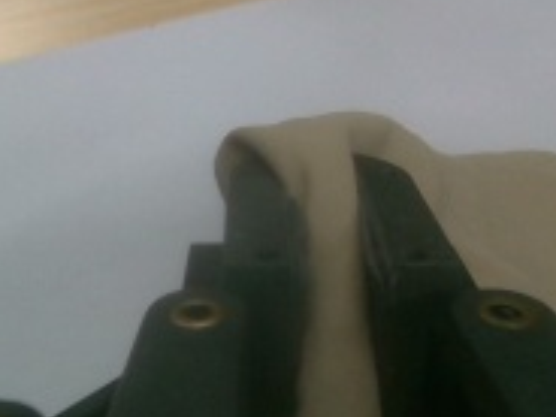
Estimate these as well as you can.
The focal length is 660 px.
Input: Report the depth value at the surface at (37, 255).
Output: 22.0 centimetres or so.
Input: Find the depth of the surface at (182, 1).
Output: Somewhere near 37.0 centimetres.
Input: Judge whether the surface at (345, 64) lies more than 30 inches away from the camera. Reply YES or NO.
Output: NO
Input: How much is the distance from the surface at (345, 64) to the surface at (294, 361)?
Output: Around 26.9 centimetres.
